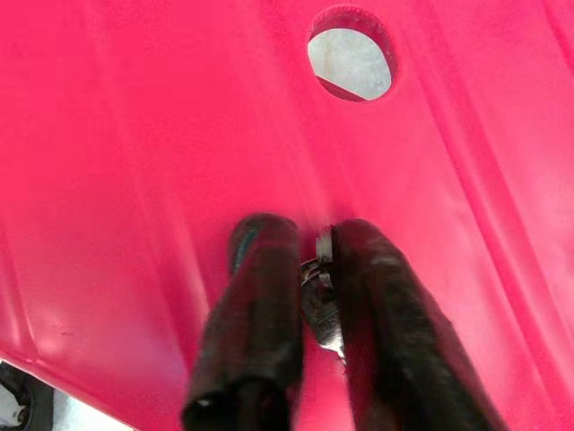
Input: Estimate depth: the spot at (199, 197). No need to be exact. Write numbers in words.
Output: One hundred three millimetres
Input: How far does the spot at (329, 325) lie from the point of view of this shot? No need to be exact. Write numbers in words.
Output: Ninety-four millimetres
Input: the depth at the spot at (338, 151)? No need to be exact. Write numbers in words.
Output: One hundred ten millimetres
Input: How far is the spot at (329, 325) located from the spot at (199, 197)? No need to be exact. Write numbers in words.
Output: Fifty millimetres
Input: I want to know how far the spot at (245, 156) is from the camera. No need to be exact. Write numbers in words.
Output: One hundred seven millimetres
